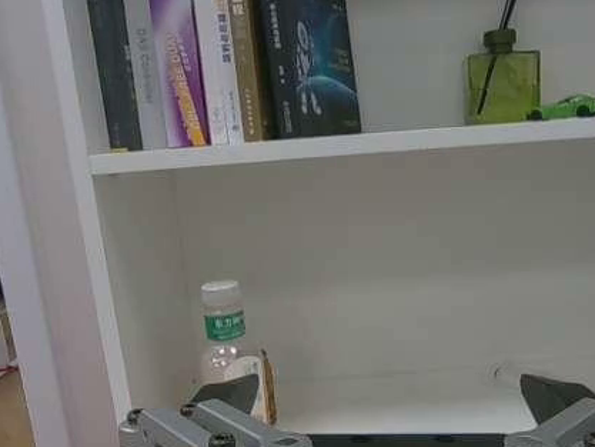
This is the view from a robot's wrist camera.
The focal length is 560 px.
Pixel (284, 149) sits 52.9 centimetres from the camera.
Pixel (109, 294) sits 56.2 centimetres from the camera.
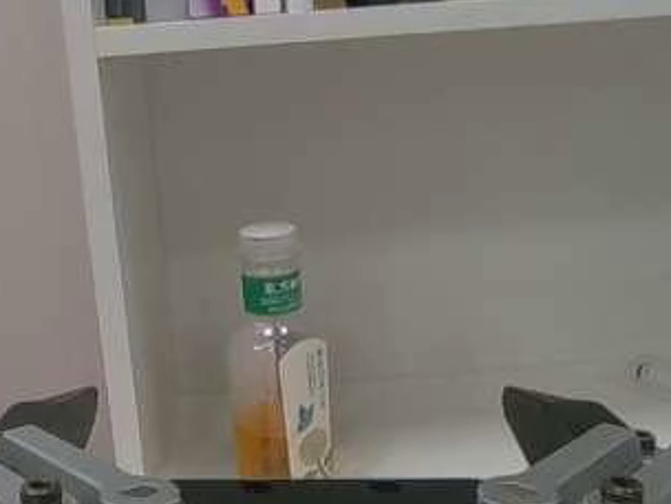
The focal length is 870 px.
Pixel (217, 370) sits 81.7 centimetres from the camera.
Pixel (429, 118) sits 78.0 centimetres from the camera.
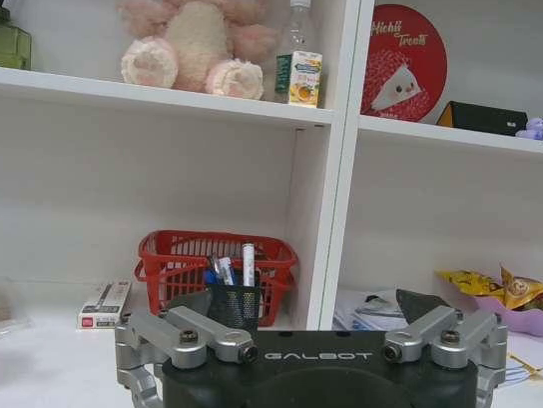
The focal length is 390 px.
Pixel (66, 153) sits 69.9 centimetres from the camera.
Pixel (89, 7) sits 67.1 centimetres from the camera.
